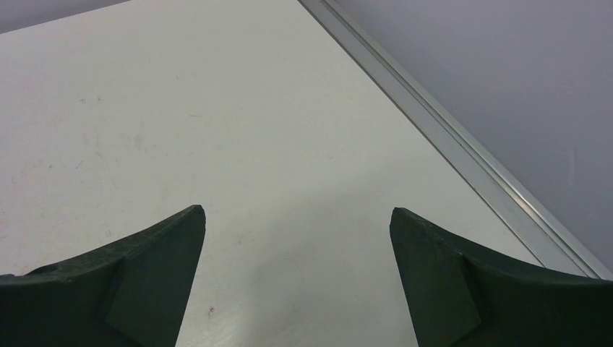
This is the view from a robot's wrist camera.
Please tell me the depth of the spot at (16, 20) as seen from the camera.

Roughly 37.9 cm from the viewpoint.

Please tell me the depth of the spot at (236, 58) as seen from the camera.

Roughly 35.0 cm from the viewpoint.

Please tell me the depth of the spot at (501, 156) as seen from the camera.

Roughly 29.5 cm from the viewpoint.

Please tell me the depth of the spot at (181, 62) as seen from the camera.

Roughly 34.6 cm from the viewpoint.

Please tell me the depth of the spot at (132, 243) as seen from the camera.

Roughly 9.6 cm from the viewpoint.

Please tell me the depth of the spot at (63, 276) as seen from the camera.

Roughly 6.6 cm from the viewpoint.

